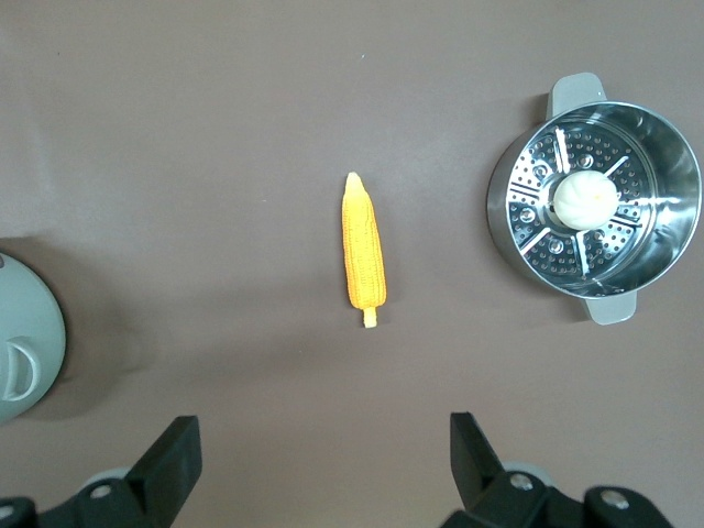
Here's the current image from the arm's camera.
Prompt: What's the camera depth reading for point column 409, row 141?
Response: 576 millimeters.

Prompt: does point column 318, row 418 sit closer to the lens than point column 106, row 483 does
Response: No.

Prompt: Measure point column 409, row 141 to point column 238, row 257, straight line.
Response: 286 millimeters.

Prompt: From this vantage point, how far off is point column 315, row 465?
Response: 633 millimeters.

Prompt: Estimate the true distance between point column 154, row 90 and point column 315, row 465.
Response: 578 millimeters.

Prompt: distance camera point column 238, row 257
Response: 596 millimeters.

